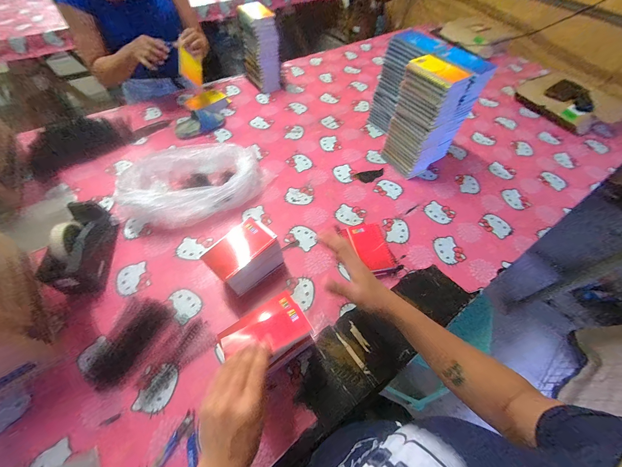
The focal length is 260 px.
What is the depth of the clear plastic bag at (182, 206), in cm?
72.1
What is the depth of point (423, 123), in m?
0.680
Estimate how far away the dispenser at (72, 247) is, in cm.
58.4
